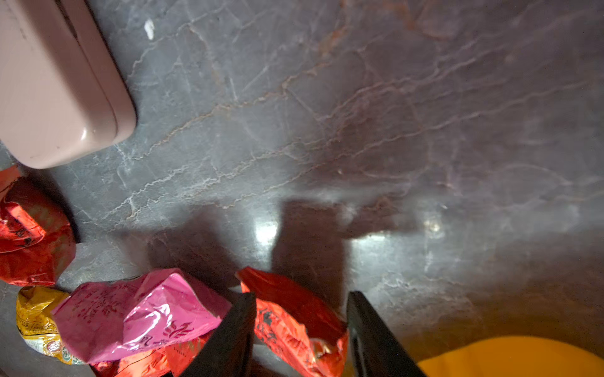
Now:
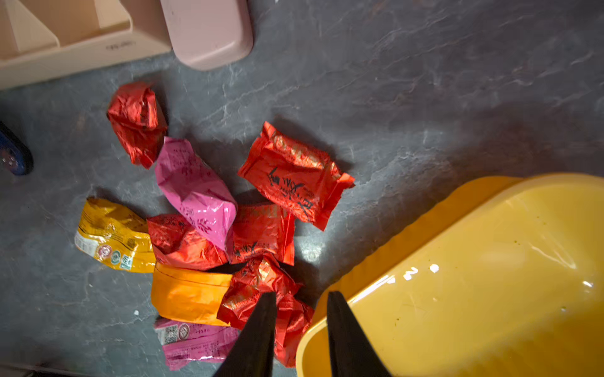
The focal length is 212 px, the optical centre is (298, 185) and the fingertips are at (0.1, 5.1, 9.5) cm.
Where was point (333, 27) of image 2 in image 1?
[254, 82]
